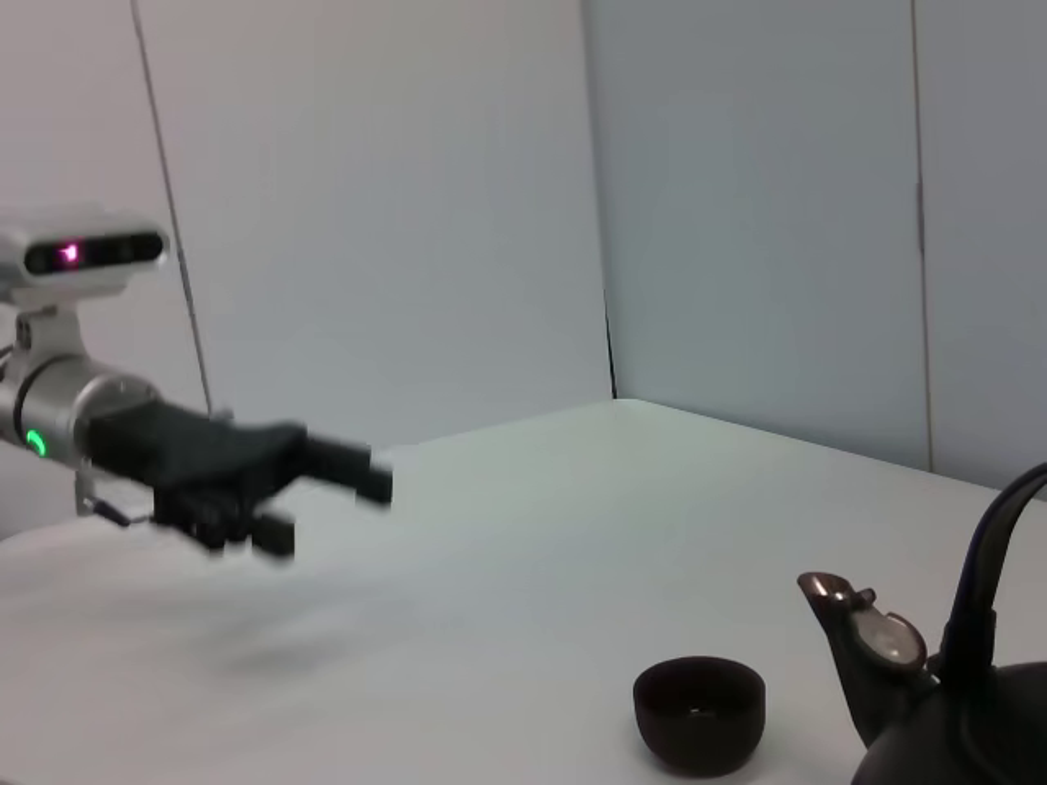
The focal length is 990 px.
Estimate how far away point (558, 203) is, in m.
0.976
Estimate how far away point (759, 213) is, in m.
0.812
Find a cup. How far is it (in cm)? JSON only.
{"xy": [699, 712], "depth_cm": 39.7}
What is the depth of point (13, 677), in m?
0.529
